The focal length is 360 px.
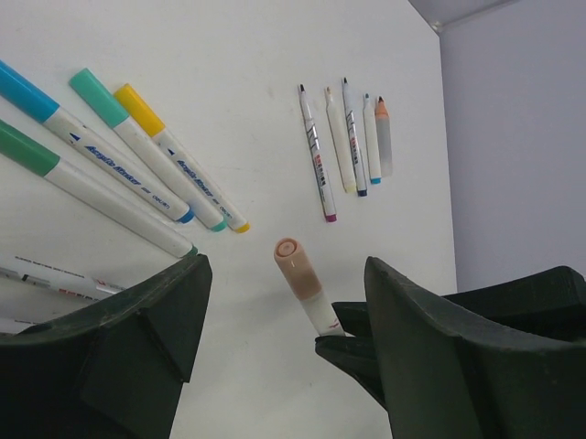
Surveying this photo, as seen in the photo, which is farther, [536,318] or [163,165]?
[163,165]

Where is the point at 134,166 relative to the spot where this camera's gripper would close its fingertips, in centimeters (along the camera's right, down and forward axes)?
(-8.6, -4.7, 4.9)

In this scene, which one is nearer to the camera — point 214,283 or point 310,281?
point 310,281

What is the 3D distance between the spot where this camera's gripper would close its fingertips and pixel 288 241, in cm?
0.9

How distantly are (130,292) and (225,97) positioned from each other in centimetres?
20.3

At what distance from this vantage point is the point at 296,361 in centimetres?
31.5

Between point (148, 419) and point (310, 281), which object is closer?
point (148, 419)

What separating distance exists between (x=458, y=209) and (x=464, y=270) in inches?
4.97

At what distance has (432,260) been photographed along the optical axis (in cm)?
60.4

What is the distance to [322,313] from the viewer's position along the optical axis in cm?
17.5

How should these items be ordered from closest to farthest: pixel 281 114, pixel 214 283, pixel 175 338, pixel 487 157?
pixel 175 338 < pixel 214 283 < pixel 281 114 < pixel 487 157

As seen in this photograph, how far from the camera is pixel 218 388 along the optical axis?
0.815ft

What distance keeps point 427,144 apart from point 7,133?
584 mm

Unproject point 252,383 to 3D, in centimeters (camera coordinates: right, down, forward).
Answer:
(-3.4, 12.3, 27.3)

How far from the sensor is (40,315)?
0.169 metres

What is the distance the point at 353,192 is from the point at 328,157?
0.060 metres

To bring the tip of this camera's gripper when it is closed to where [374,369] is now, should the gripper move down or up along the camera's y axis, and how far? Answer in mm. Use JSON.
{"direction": "down", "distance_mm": 59}

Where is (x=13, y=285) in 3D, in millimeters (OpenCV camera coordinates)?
(-130, 29, 162)

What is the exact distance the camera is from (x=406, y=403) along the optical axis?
0.089 meters

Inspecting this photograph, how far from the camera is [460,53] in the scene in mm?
740

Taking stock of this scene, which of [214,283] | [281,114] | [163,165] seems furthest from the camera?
[281,114]

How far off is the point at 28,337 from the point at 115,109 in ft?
0.537

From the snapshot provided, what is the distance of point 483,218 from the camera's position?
2.342 feet

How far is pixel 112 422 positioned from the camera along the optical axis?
0.078m

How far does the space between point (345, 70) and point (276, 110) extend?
144 millimetres

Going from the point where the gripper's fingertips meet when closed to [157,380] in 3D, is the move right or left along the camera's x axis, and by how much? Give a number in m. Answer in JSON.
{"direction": "left", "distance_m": 0.033}

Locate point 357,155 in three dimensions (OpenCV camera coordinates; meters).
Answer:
(0.069, -0.076, 0.406)
